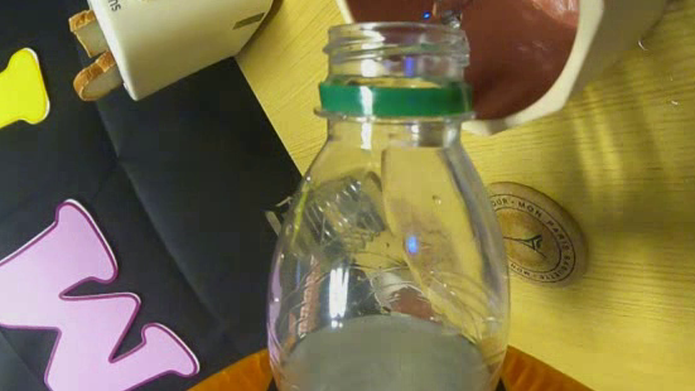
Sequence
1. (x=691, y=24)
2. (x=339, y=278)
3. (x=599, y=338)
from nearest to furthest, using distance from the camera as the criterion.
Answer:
(x=339, y=278)
(x=691, y=24)
(x=599, y=338)

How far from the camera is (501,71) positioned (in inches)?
5.10

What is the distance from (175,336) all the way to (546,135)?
589 mm

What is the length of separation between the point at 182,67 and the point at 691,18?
44.2 cm

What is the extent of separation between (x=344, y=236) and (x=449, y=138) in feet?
0.11

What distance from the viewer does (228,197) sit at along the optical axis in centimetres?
61.5

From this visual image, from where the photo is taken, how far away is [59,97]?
555 mm

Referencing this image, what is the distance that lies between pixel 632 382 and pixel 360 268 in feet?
1.17

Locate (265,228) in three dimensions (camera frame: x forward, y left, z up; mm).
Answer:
(624, 126, -59)

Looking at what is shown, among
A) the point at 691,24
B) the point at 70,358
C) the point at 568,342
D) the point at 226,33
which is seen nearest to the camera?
the point at 691,24

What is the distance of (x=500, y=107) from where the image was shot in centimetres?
11.1

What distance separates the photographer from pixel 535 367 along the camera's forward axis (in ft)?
0.37

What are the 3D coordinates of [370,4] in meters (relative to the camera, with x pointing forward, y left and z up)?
(0.128, -0.006, 0.075)

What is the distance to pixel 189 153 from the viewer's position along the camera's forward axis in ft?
1.99

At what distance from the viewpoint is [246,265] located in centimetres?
60.9

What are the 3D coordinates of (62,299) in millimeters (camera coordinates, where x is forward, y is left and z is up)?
(516, 452, -190)

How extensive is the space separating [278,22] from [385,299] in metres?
0.40

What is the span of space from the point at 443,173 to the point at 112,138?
0.64 m

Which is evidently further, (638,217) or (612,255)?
(612,255)

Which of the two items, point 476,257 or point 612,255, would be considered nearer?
point 476,257

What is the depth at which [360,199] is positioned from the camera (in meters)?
0.09

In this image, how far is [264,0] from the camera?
0.34m

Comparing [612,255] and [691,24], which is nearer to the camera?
[691,24]
